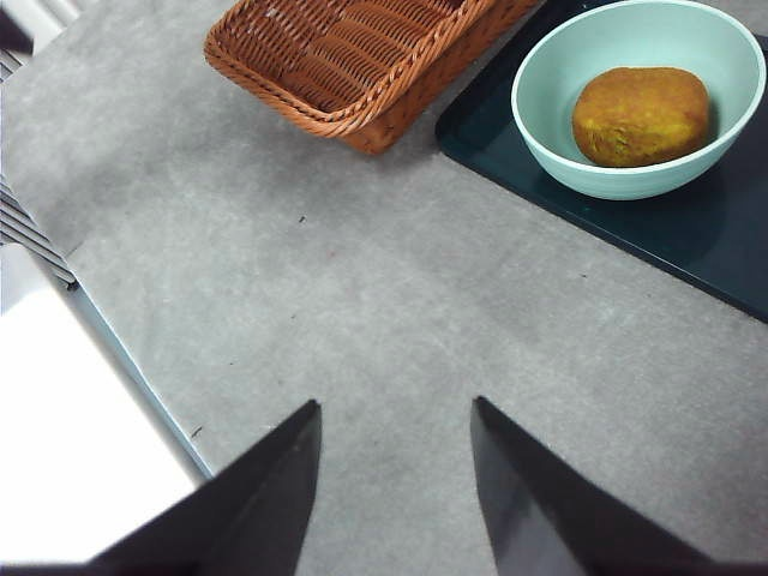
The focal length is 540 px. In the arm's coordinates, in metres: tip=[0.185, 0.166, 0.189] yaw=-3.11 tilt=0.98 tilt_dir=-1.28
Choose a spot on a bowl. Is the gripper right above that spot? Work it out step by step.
Bowl: pixel (564, 133)
Going straight down, the gripper lands at: (515, 527)
Gap right in the image ≈ 0.059 m
Gap up in the image ≈ 0.212 m
Image right, in the arm's axes = (cos(yaw), sin(yaw)) = (cos(-3.11), sin(-3.11)) = (-1.000, -0.032)
Image up, in the arm's axes = (-sin(yaw), cos(yaw)) = (0.032, -1.000)
Move = gap right · image right + gap up · image up = 0.059 · (-1.000, -0.032) + 0.212 · (0.032, -1.000) = (-0.052, -0.214) m
Goal = tip + move = (0.185, 0.166) + (-0.052, -0.214) = (0.133, -0.048) m
Distance to move = √((-0.052)² + (-0.214)²) = 0.220 m
Lined up (within 0.02 m)? 0.220 ≥ 0.02, so no
